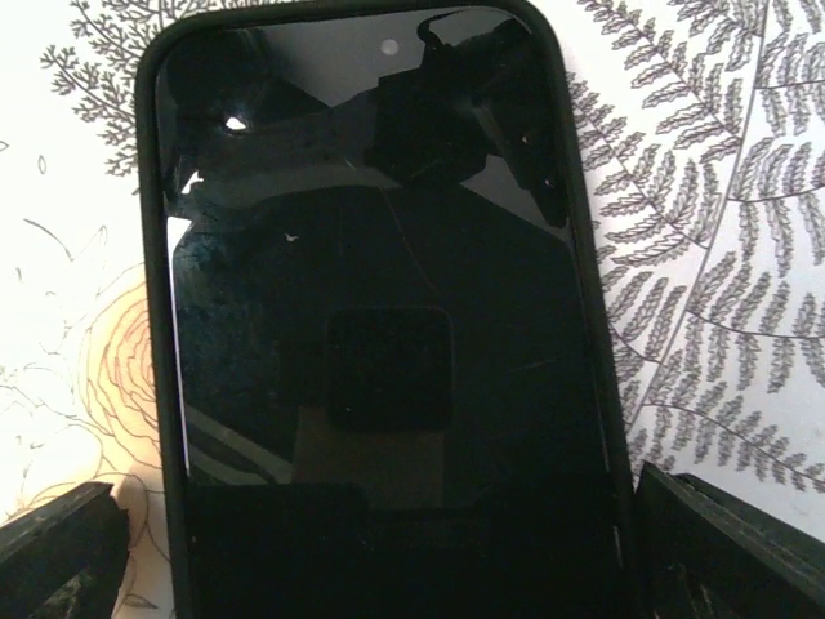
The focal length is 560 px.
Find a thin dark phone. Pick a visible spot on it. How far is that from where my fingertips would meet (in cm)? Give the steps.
Where the fingertips would meet: pixel (389, 511), depth ≈ 9.5 cm
Thin dark phone: pixel (397, 477), depth ≈ 9.5 cm
Forward = object depth − fingertip depth = 9.5 − 9.5 = 0.0 cm
Right of the fingertips ≈ 0.1 cm
Down from the fingertips ≈ -0.6 cm
Distance = √(forward² + right² + down²) = √(0.0² + 0.1² + (-0.6)²) = 0.6 cm
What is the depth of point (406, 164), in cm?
10.1
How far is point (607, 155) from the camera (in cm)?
10.9
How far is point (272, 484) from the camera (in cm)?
9.4
